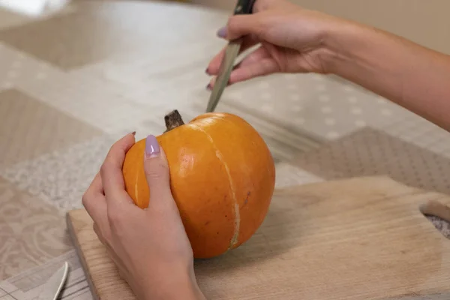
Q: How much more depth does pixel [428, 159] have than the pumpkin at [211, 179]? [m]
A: 0.333
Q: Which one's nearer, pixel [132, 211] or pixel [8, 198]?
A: pixel [132, 211]
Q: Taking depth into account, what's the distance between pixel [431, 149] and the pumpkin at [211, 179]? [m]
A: 0.475
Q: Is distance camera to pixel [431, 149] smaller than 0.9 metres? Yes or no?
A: No.
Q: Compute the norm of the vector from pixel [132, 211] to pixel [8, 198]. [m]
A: 0.286
